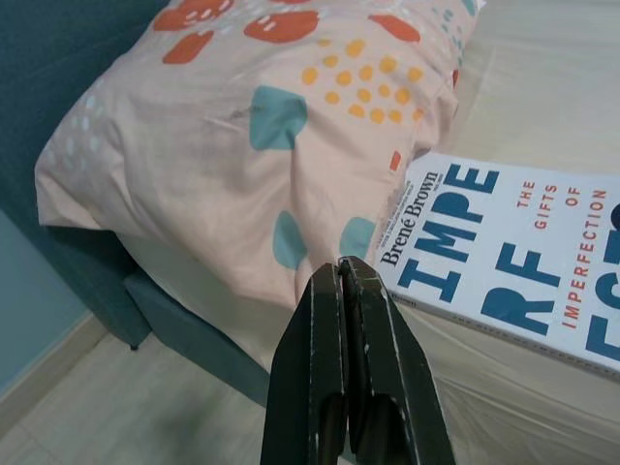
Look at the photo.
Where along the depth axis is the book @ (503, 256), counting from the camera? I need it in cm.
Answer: About 28 cm
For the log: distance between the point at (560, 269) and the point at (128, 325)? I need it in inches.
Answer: About 26 in
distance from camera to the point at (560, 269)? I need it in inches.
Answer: About 10 in
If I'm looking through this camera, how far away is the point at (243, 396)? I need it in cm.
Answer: About 66 cm
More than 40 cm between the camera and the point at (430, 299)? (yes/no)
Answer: No
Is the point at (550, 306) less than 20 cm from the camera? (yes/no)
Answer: No
